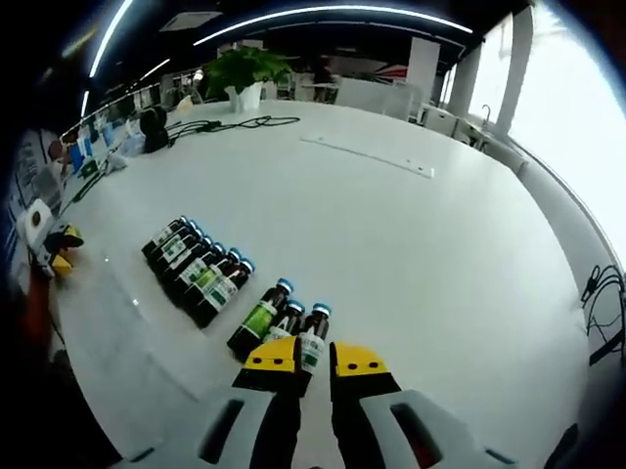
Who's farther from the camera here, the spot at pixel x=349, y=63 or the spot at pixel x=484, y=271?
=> the spot at pixel x=349, y=63
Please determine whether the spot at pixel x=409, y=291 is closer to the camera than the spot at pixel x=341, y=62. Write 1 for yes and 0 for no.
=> 1
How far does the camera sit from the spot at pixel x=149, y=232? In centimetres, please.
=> about 20.1 cm
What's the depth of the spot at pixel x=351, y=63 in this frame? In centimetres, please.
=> about 416.5 cm
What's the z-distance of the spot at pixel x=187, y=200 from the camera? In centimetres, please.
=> about 25.1 cm
